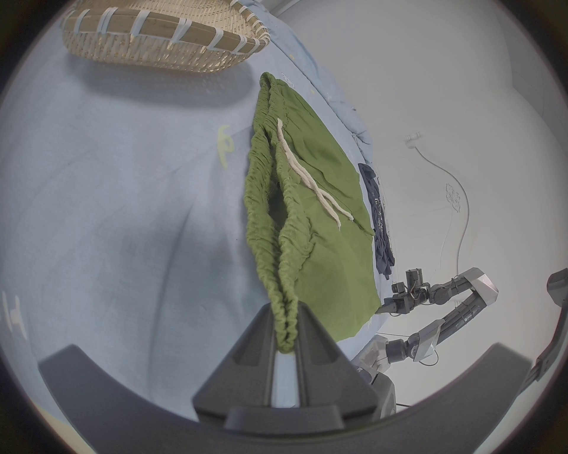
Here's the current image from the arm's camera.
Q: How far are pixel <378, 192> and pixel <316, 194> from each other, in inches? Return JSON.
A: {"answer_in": 34.4}
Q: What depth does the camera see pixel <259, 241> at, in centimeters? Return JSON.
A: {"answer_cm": 11.5}
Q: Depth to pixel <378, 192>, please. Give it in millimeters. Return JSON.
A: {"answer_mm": 869}
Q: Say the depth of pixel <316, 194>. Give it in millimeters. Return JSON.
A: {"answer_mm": 215}
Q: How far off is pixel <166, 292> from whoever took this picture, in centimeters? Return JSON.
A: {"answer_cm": 8.8}
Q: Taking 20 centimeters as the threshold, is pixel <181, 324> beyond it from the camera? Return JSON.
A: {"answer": false}
